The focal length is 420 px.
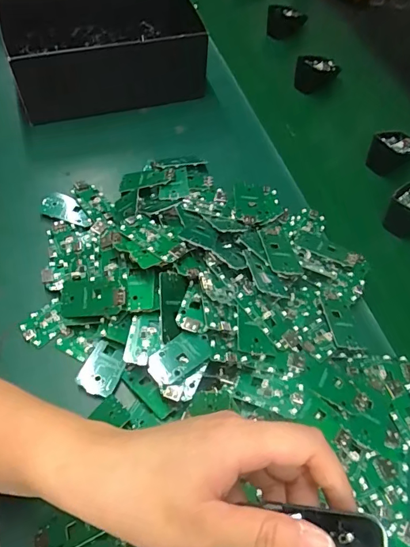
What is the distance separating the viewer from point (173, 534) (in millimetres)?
175

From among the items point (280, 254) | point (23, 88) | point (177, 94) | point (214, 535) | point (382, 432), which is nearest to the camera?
point (214, 535)

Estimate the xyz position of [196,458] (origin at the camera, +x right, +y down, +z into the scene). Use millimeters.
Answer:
(-4, 81, 184)

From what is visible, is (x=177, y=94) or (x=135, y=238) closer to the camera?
(x=135, y=238)

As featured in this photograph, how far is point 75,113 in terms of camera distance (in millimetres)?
538

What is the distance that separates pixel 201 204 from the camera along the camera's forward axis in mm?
449

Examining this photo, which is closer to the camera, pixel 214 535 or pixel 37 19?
pixel 214 535

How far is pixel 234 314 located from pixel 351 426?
0.125m

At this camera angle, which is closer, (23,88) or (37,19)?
(23,88)

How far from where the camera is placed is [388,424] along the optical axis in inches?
13.53

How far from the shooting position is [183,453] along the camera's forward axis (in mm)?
186

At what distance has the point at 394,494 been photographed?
1.024ft

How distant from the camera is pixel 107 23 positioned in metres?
0.613

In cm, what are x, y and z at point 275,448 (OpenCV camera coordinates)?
(3.2, 8.0, 19.2)

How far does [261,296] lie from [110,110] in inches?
13.59

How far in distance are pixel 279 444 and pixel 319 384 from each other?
159 mm

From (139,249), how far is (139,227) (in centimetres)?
2.8

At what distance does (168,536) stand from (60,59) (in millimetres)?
480

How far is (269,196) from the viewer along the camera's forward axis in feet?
1.539

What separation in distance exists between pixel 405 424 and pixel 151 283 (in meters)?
0.244

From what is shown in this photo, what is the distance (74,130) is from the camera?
53.1cm

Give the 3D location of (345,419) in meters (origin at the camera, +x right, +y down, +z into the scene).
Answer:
(0.108, 0.113, 0.326)

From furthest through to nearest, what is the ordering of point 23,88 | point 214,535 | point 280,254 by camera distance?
point 23,88
point 280,254
point 214,535
